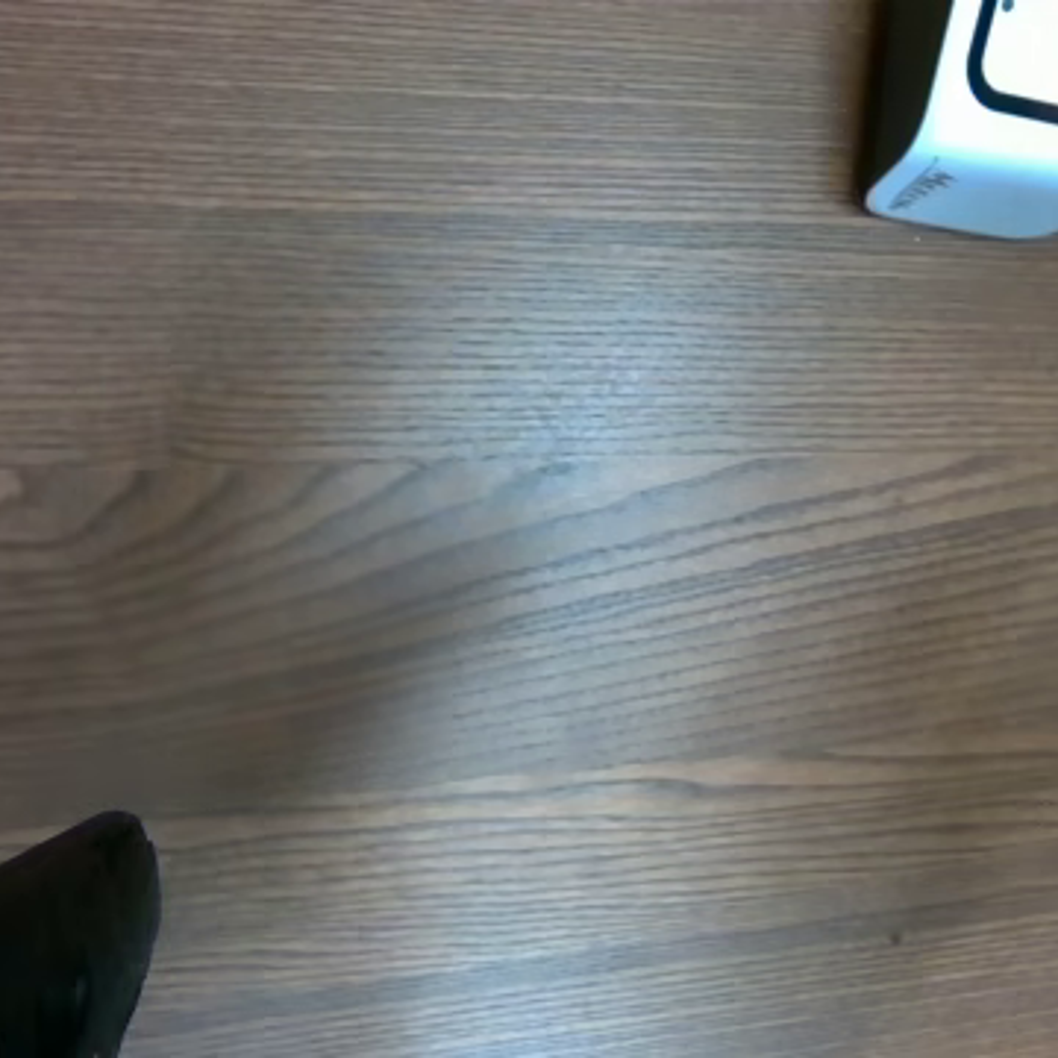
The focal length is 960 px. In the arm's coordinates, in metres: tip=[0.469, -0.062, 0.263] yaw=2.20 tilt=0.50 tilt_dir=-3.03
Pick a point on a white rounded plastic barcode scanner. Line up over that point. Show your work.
White rounded plastic barcode scanner: pixel (1024, 77)
Going straight down, the gripper lands at: (454, 600)
Offset right in the image ≈ 0.186 m
Offset up in the image ≈ 0.182 m
Image right, in the arm's axes = (cos(yaw), sin(yaw)) = (cos(2.20), sin(2.20)) = (-0.589, 0.808)
Image up, in the arm's axes = (-sin(yaw), cos(yaw)) = (-0.808, -0.589)
Move = offset right · image right + offset up · image up = 0.186 · (-0.589, 0.808) + 0.182 · (-0.808, -0.589) = (-0.257, 0.043) m
Target = tip + move = (0.469, -0.062) + (-0.257, 0.043) = (0.212, -0.019) m
Length of the move = √((-0.257)² + 0.043²) = 0.261 m
Lined up before the move (within 0.02 m)? 0.261 ≥ 0.02, so no
